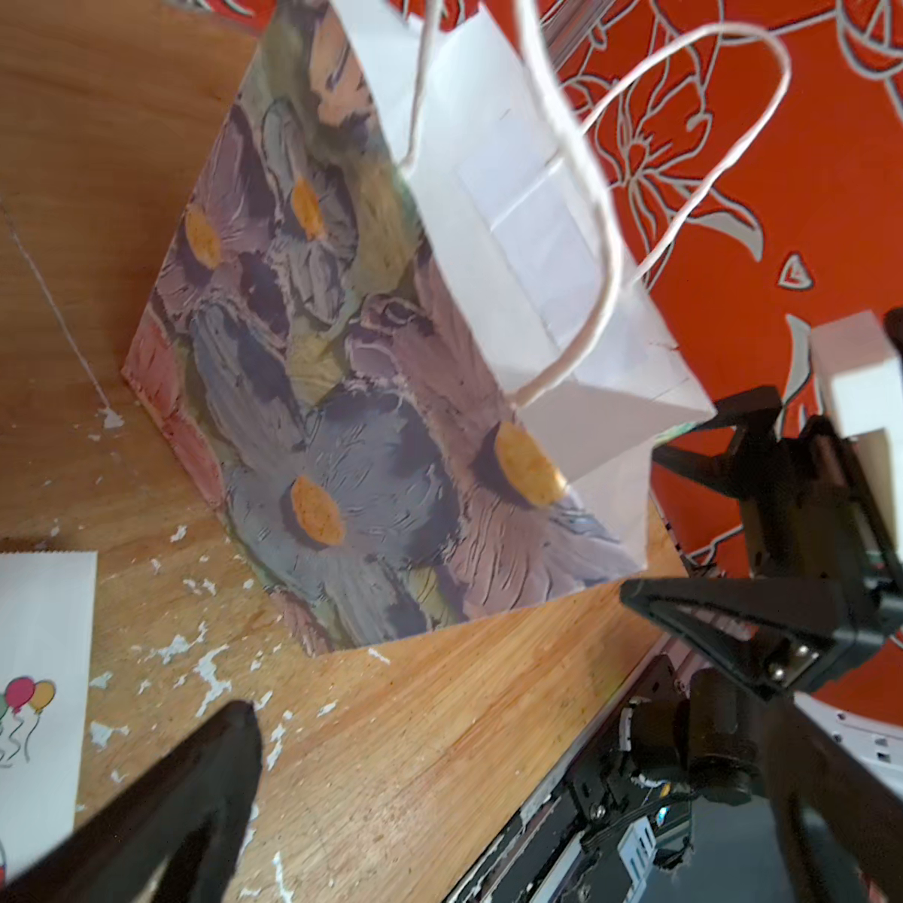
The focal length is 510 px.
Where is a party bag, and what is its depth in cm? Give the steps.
Location: (365, 299)
Edge pixels: (244, 79), (537, 603)
Apparent size = √((537 − 244)² + (603 − 79)²) = 600 px
Real size ≈ 19.3 cm
Depth = focal length × real size / apparent size = 510 × 19.3 / 600 = 16.4 cm
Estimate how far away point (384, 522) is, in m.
0.21
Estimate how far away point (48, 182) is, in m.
0.33
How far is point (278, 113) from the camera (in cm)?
16.6
